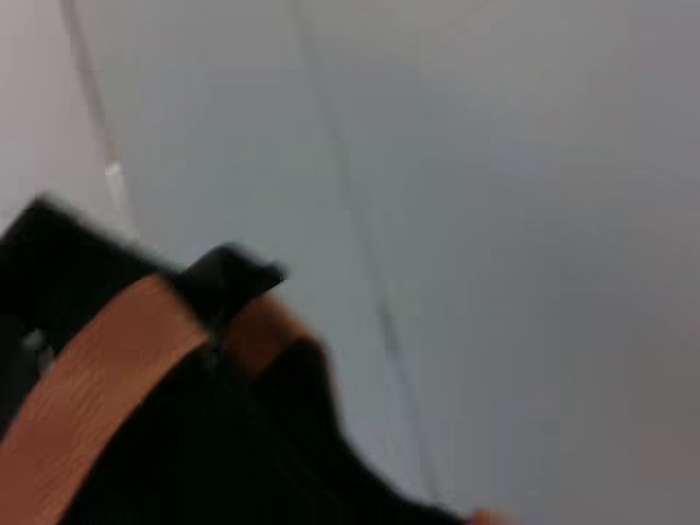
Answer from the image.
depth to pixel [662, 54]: 16.7in
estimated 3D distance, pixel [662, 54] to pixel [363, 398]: 15.3in
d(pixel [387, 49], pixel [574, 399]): 12.5in
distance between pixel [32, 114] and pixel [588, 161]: 27.1in
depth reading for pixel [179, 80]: 29.4in
